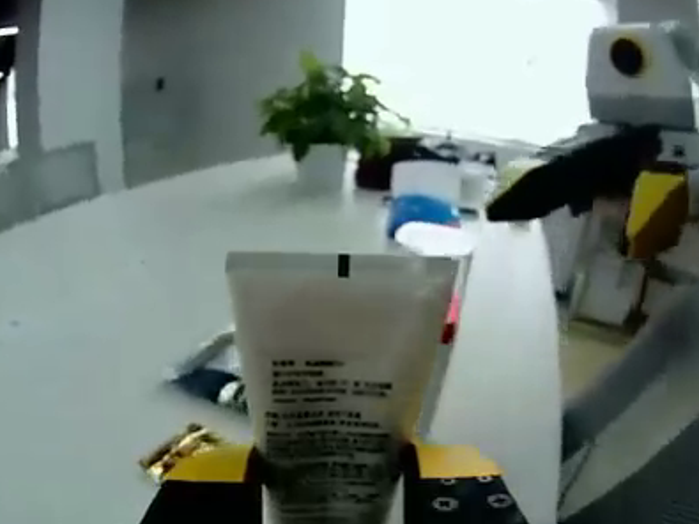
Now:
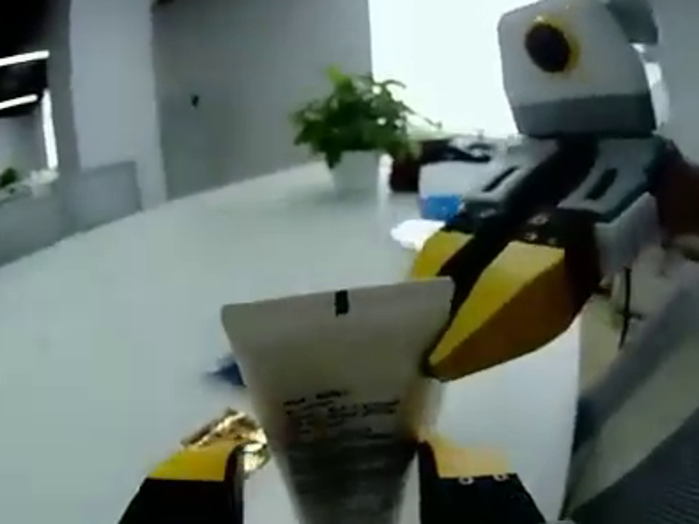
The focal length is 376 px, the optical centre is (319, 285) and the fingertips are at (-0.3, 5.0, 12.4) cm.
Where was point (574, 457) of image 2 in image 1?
[559, 468]
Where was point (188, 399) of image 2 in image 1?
[147, 411]
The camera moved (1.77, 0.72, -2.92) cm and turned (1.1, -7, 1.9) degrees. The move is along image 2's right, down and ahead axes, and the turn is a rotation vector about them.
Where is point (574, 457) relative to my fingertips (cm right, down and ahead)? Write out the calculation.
Match in image 1: (559, 468)
Lens distortion: significant, but it mostly cancels in the depth
Without the rotation = (559, 468) rotated by (-1.1, 7, -1.9) degrees = (639, 485)
Parallax in x = 639 − 574 = 65 px
Pixels from centre = 639 − 319 = 320 px
Depth = (focal length × move right − pixels from centre × move ahead) ÷ parallax = (376 × 1.77 − 320 × (-2.92)) ÷ 65 = (665.52 − (-934.4)) ÷ 65 = 1599.92 ÷ 65 = 24.6 cm
Right of the camera ≈ 22.2 cm
Down from the camera ≈ 14.9 cm
Offset = (right, down, depth) − fingertips = (22.2, 14.9, 24.6) − (-0.3, 5.0, 12.4) = (22.5, 9.9, 12.2) cm
If I closed now, would that point be between the fingertips? no
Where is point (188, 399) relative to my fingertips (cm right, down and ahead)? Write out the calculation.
Match in image 1: (147, 411)
Lens distortion: too large to triangulate
Estimated depth ≈ 32.5 cm
Right of the camera ≈ -12.2 cm
Down from the camera ≈ 10.6 cm
Offset = (right, down, depth) − fingertips = (-12.2, 10.6, 32.5) − (-0.3, 5.0, 12.4) = (-11.9, 5.6, 20.1) cm
If I closed now, would that point be between the fingertips? no
